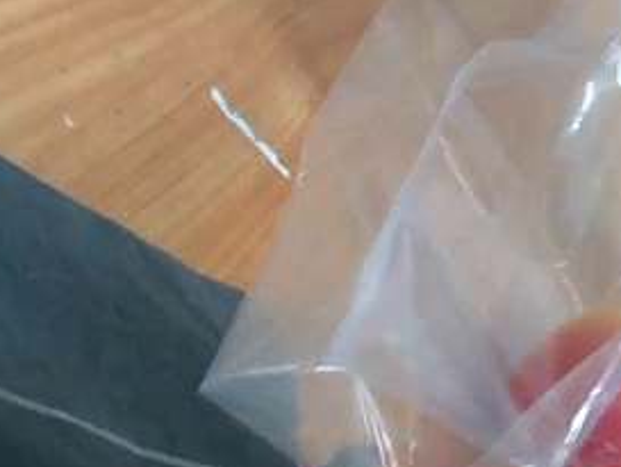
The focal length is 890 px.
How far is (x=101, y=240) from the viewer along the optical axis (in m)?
0.161

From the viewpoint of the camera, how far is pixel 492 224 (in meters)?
0.151

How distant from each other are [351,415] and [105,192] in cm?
6.7

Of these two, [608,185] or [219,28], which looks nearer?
[608,185]

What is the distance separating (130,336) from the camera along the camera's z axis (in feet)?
0.516

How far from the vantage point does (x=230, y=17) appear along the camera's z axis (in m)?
0.221

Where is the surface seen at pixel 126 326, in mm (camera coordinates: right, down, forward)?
(-31, 16, 157)

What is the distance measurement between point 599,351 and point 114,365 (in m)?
0.079

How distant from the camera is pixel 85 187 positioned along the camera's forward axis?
17.2 cm

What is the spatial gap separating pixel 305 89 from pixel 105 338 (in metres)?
0.102

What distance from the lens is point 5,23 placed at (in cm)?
17.3

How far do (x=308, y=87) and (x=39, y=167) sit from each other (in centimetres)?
8.6

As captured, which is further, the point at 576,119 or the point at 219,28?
the point at 219,28

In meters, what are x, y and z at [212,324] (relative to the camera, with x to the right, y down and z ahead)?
(-0.018, 0.018, 0.174)

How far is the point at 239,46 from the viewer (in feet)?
0.723

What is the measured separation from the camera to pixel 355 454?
0.132 m

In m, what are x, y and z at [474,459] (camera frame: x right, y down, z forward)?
(0.025, 0.035, 0.133)

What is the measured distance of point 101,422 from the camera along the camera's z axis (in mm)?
144

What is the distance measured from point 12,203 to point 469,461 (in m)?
0.081

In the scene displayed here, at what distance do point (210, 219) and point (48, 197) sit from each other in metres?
0.043
